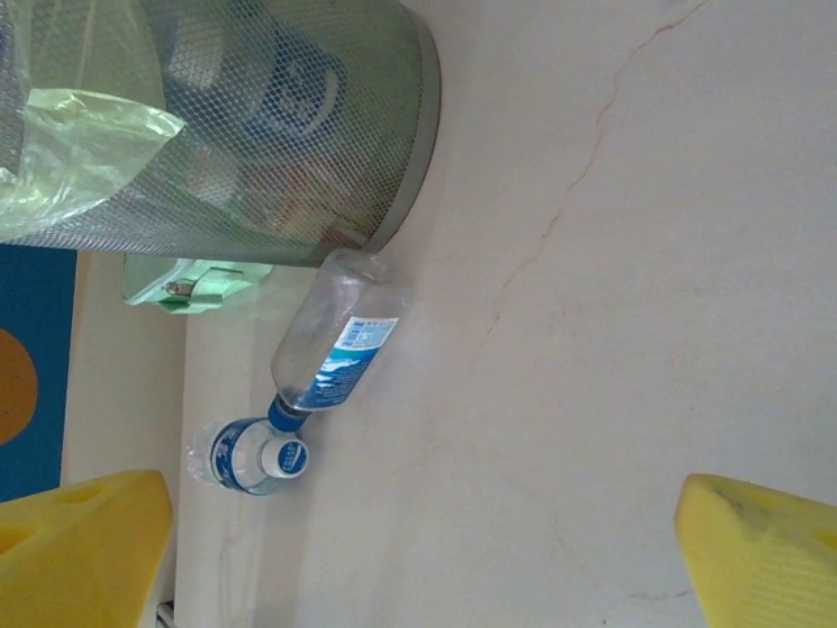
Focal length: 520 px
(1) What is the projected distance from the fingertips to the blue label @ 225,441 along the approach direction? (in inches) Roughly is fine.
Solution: ~10 inches
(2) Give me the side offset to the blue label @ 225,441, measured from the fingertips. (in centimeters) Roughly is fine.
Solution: left by 16 centimeters
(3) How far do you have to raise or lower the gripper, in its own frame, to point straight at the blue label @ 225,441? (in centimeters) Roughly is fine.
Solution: down by 21 centimeters
